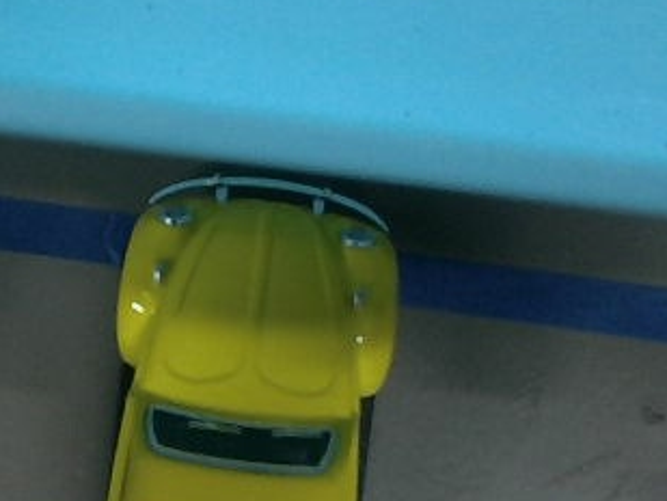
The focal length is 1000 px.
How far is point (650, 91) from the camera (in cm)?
18.3
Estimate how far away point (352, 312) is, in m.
0.166
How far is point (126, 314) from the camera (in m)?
0.170
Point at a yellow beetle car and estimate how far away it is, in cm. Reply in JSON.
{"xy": [260, 279], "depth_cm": 16.5}
